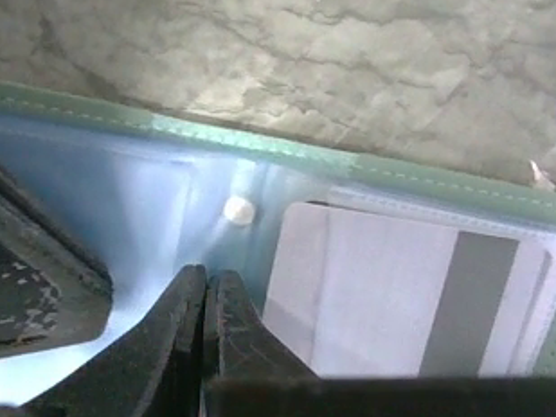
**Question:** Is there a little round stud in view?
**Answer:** Yes

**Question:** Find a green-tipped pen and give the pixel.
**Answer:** Not visible

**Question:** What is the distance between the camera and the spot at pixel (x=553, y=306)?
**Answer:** 16 cm

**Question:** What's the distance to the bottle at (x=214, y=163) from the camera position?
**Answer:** Bottle not found

